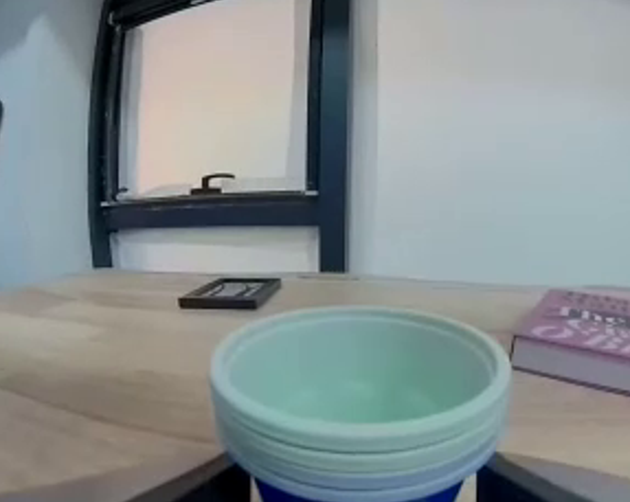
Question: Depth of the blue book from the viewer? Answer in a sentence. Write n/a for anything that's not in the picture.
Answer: n/a

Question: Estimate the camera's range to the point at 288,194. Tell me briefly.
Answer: Roughly 1020 mm.

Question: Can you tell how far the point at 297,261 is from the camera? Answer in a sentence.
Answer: Its depth is about 1052 mm.

